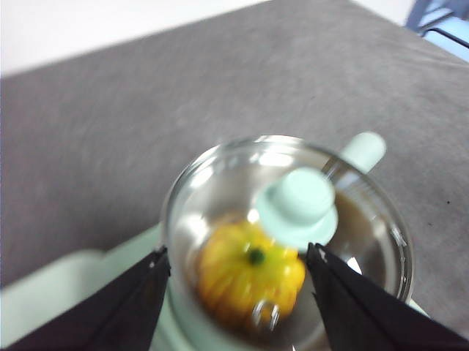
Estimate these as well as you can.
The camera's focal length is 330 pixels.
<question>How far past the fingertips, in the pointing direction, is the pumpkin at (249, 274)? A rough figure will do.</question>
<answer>About 8 centimetres.</answer>
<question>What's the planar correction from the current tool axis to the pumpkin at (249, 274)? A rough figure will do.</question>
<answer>Right by 1 centimetre, down by 7 centimetres.</answer>
